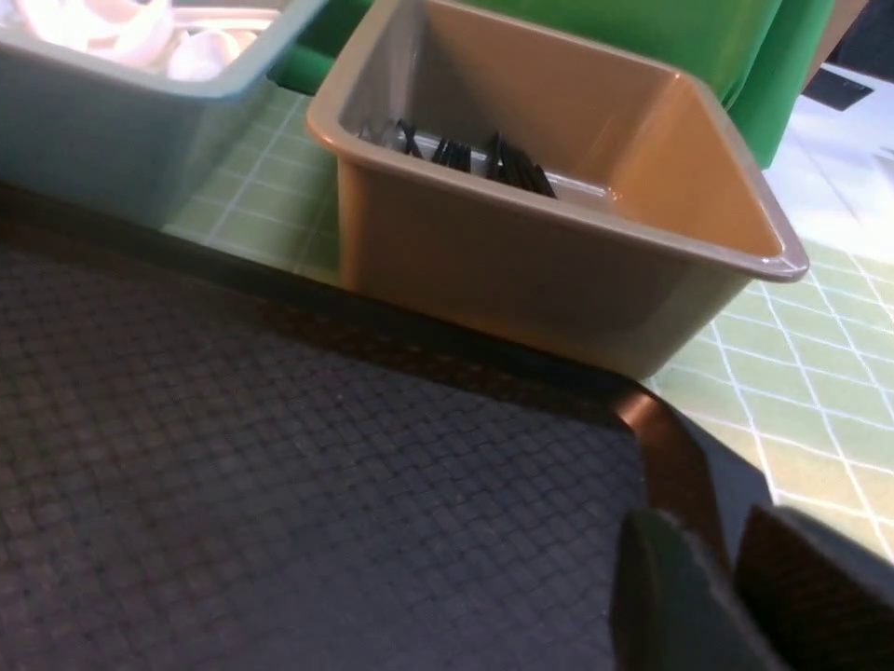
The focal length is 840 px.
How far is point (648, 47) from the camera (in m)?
0.607
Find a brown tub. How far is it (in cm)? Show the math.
Pixel: (593, 273)
Edges: (308, 115), (805, 269)
Size in the image = √((805 − 308)² + (269 − 115)²) = 520 px
True size ≈ 22.1 cm
Distance = focal length × true size ÷ size in the image = 840 × 22.1 ÷ 520 = 35.7 cm
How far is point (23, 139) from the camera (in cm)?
39.6
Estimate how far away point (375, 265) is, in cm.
39.7
